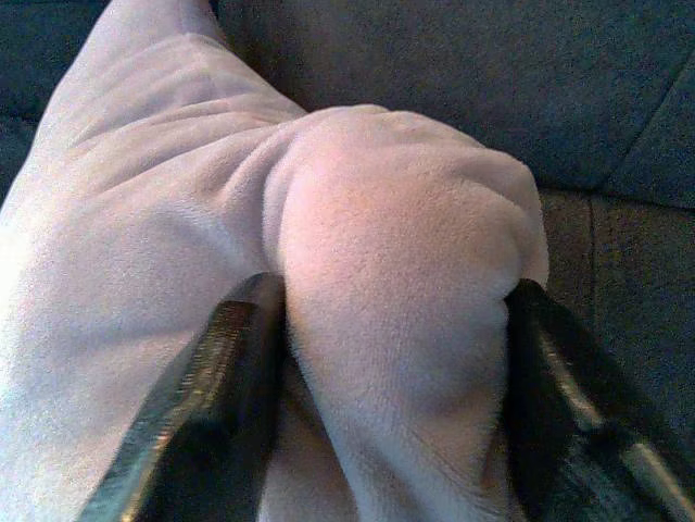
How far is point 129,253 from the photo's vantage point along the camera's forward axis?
0.353 ft

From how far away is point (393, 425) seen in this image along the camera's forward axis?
0.226 feet

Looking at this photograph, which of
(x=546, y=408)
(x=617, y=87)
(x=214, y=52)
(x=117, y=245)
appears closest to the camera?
(x=546, y=408)

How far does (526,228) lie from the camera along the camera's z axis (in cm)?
8.2

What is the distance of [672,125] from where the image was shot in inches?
5.40

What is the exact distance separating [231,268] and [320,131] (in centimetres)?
4.1

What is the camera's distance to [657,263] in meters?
0.152

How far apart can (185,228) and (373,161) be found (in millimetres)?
52

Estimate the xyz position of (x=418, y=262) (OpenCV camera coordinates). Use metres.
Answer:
(0.011, 0.001, 0.072)

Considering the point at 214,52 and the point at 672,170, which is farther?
the point at 214,52

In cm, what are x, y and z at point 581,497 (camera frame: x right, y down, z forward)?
(3.2, 3.3, 6.0)

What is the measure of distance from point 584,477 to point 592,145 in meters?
0.122

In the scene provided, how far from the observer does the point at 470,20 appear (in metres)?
0.157

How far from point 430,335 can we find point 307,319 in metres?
0.022

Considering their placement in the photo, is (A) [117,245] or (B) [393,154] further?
(A) [117,245]

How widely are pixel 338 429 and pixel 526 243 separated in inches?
1.91

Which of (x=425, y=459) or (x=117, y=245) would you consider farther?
(x=117, y=245)

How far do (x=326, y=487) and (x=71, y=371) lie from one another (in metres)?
0.065

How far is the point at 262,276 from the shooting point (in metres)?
0.090

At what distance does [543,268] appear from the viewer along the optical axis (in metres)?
0.091

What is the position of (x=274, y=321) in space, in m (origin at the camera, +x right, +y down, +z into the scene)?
(-0.014, 0.011, 0.078)

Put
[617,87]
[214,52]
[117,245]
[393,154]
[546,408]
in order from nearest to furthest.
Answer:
[546,408] < [393,154] < [117,245] < [617,87] < [214,52]

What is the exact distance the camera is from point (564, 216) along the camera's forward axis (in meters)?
0.161
